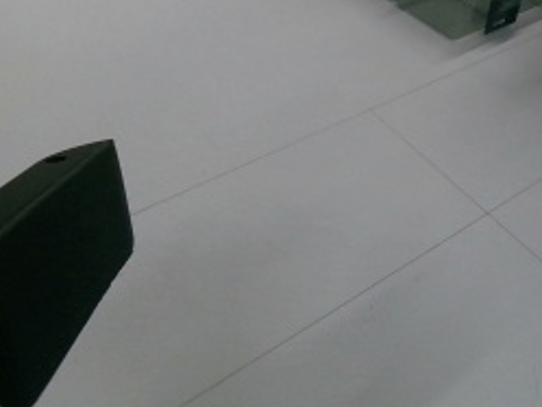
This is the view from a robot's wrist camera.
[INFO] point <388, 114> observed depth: 267 millimeters
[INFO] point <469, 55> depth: 301 millimeters
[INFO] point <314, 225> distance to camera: 220 millimeters
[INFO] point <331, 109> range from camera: 273 millimeters
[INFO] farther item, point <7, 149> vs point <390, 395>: Point <7, 149>
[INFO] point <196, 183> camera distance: 241 millimeters
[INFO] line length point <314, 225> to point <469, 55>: 176 millimeters
